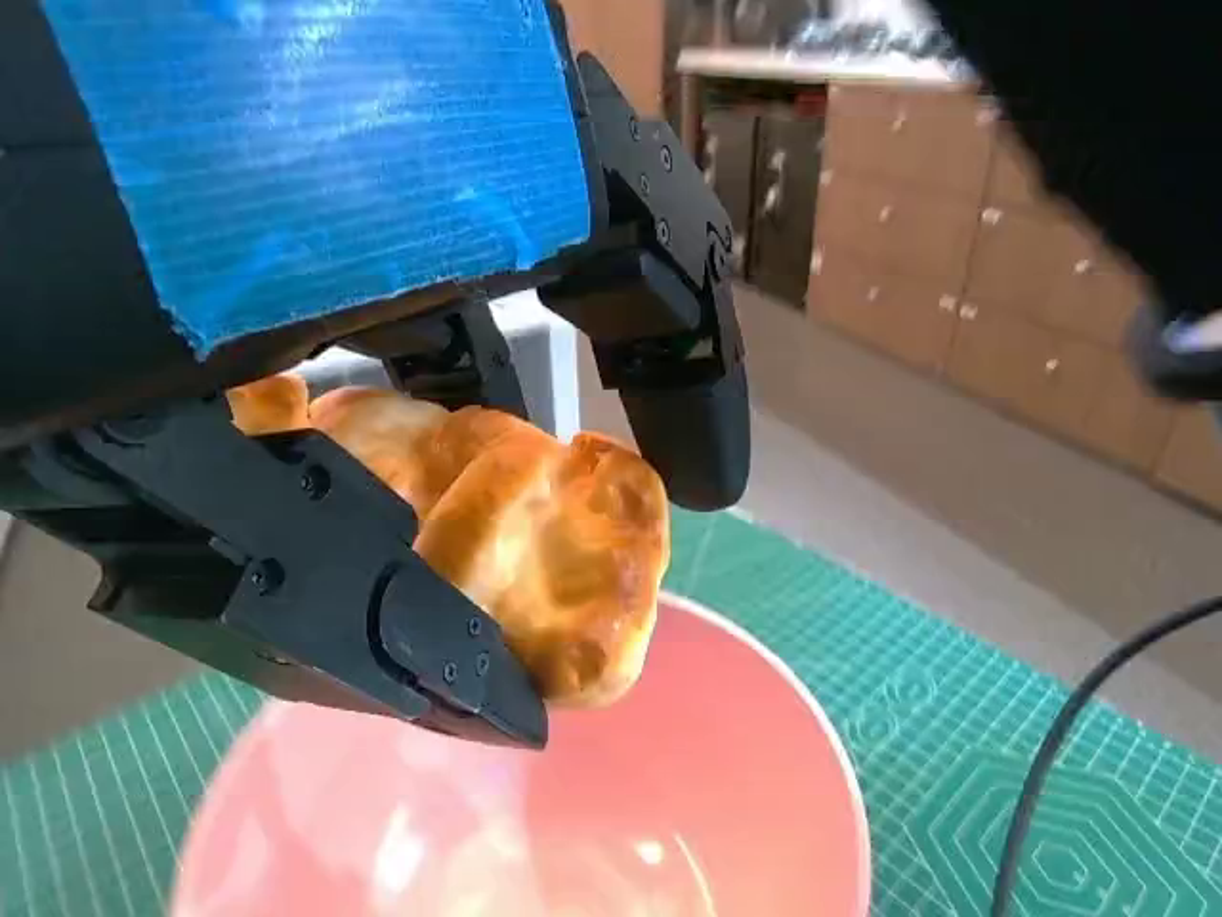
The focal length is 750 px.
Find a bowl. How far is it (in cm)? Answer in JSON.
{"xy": [701, 797], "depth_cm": 28.7}
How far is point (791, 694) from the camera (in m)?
0.261
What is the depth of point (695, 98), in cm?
311.6
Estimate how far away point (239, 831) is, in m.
0.227
